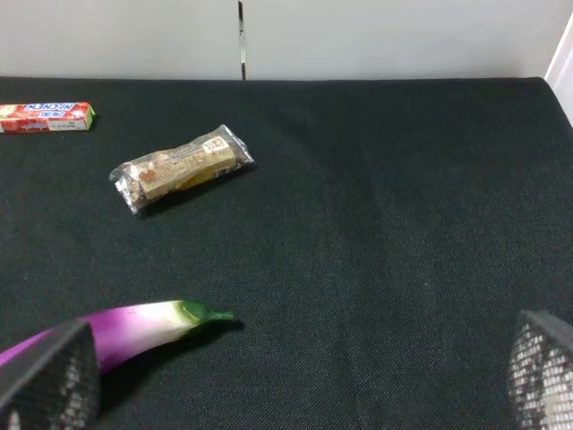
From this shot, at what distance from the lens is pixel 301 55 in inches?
25.23

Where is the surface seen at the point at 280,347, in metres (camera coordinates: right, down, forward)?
(-0.006, 0.098, 0.411)

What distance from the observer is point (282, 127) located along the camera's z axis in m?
0.593

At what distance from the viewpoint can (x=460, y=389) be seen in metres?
0.392

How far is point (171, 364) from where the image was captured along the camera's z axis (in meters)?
0.400

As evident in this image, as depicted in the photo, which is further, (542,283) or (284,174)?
(284,174)

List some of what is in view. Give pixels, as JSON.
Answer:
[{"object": "purple eggplant", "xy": [126, 328]}]

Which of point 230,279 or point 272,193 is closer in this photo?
point 230,279

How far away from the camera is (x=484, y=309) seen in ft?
1.438

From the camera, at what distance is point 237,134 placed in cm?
58.2

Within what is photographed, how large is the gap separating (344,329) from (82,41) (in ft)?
1.439

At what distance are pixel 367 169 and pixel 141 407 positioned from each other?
0.306 metres

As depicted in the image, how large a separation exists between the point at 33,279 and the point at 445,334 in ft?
1.091

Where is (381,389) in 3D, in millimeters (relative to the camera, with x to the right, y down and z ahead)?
(66, 123, 390)

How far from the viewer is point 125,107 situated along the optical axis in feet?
1.998

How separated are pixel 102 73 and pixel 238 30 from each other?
0.171 metres

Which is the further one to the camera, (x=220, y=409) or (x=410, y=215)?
(x=410, y=215)

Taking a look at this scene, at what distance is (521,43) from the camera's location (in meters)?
0.646
